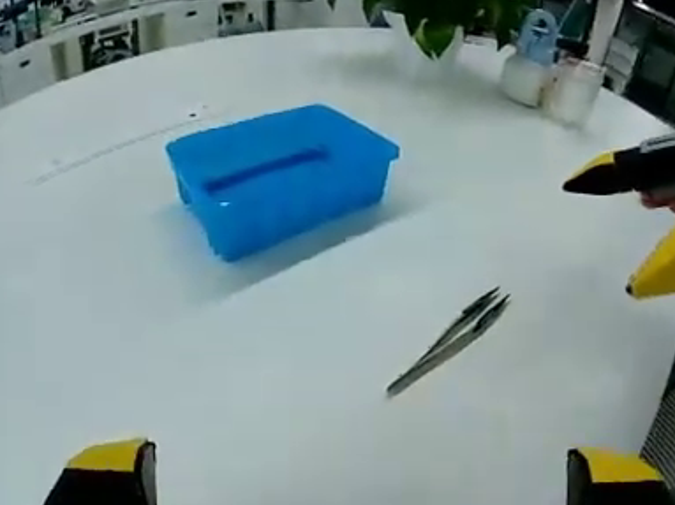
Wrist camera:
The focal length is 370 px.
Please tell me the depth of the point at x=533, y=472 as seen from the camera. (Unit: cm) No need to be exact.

16cm

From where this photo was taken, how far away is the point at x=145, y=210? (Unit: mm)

305mm

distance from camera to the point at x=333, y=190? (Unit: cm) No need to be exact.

29cm

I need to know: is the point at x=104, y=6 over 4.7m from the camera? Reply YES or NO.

NO

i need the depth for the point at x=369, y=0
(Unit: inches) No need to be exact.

23in

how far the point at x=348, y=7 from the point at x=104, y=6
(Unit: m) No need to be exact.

2.25m

